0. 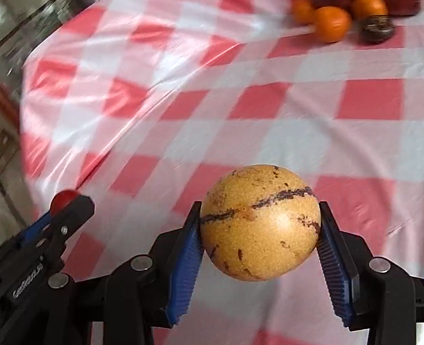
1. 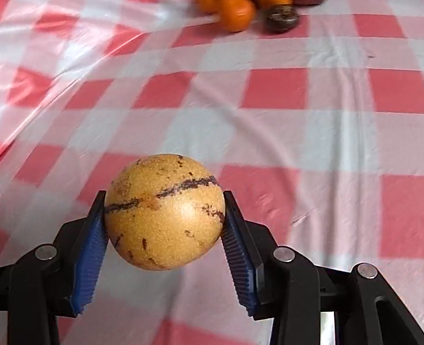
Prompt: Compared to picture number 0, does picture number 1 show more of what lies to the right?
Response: yes

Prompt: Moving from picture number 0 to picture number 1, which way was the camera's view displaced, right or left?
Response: right

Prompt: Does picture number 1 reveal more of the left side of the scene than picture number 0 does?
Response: no

